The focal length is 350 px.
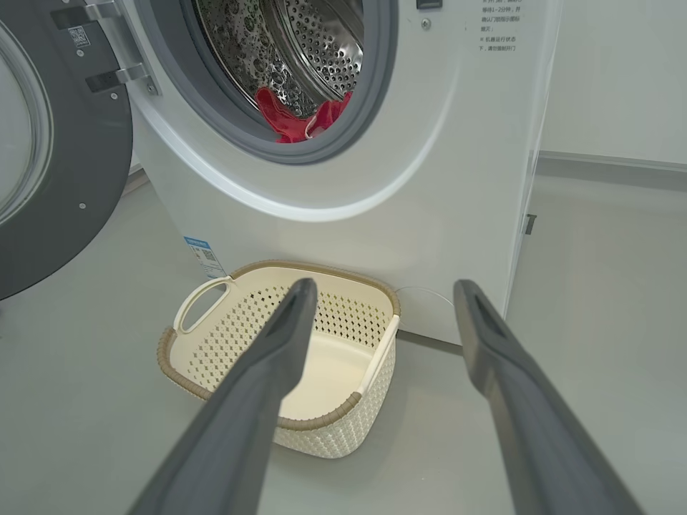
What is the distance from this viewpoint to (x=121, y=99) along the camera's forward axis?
0.494 m

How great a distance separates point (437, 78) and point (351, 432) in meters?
0.393

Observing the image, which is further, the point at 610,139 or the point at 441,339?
the point at 610,139

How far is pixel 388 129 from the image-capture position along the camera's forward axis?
39.2 cm

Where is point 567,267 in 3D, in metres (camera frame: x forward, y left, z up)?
(0.661, -0.442, -0.018)

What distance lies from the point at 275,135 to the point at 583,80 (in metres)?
0.699

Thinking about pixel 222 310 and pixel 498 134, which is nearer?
pixel 498 134

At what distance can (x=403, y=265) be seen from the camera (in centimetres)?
47.4

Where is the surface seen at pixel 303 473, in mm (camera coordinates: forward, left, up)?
(440, 54, -283)

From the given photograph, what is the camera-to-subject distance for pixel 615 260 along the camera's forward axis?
0.654m

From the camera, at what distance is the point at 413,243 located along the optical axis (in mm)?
443

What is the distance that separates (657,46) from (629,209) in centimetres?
33.5

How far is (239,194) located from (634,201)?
0.898 metres

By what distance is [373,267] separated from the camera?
50.3 centimetres

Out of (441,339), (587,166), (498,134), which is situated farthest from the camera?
(587,166)

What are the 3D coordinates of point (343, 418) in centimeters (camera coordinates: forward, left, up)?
(36.1, 0.1, -17.1)

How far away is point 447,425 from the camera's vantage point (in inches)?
18.02

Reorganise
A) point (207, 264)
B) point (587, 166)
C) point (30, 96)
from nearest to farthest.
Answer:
1. point (30, 96)
2. point (207, 264)
3. point (587, 166)

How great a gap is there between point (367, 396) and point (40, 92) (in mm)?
505

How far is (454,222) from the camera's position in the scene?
15.69 inches

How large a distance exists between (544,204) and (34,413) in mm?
1119

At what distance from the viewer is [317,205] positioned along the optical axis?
50.1 centimetres
